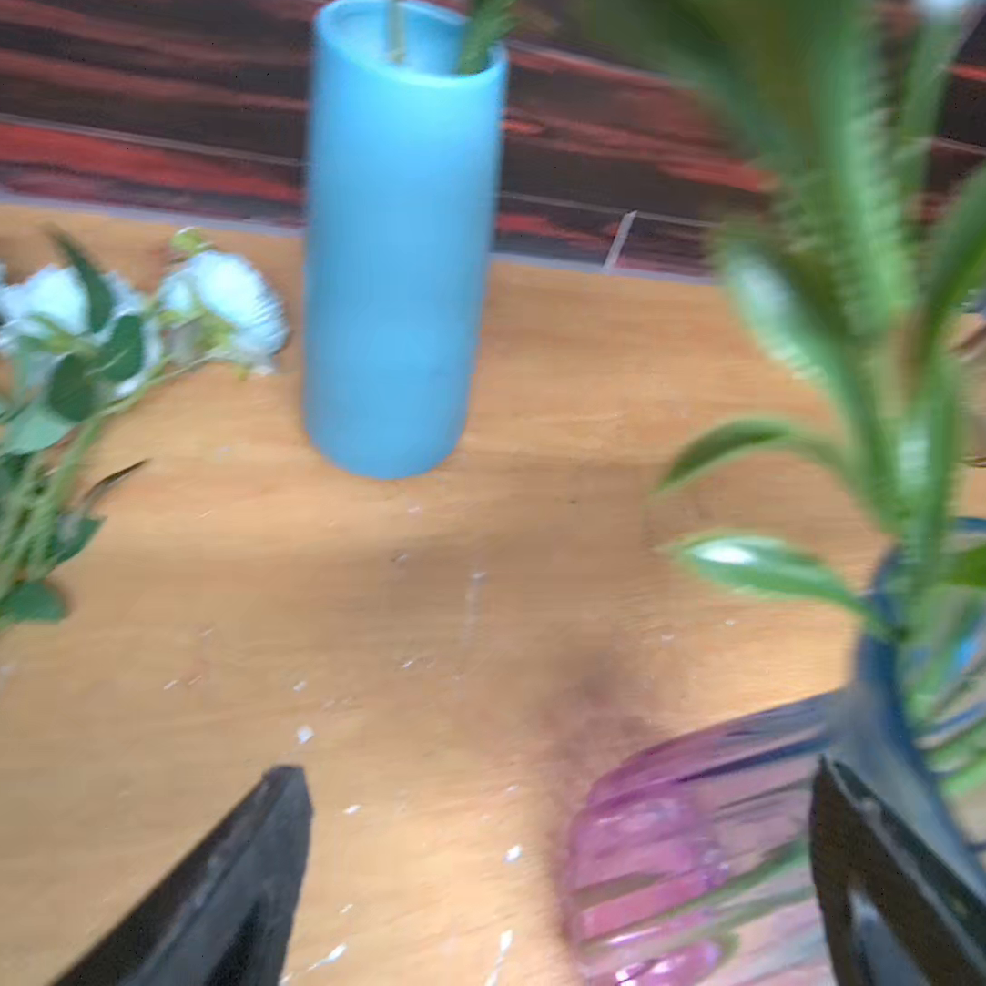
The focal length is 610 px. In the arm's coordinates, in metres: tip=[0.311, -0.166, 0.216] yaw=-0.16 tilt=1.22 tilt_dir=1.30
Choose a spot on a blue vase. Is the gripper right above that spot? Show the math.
Blue vase: pixel (405, 123)
Going straight down, the gripper lands at: (397, 939)
Gap right in the picture: about -0.051 m
Gap up in the picture: about 0.212 m
Picture right, in the arm's axes = (cos(yaw), sin(yaw)) = (cos(-0.16), sin(-0.16)) = (0.987, -0.159)
Picture up, in the arm's axes = (-sin(yaw), cos(yaw)) = (0.159, 0.987)
Move = gap right * picture right + gap up * picture up = -0.051 * (0.987, -0.159) + 0.212 * (0.159, 0.987) = (-0.017, 0.217) m
Target = tip + move = (0.311, -0.166) + (-0.017, 0.217) = (0.294, 0.051) m
Distance to move = sqrt((-0.017)^2 + 0.217^2) = 0.218 m
Lined up (within 0.02 m)? 0.218 >= 0.02, so no
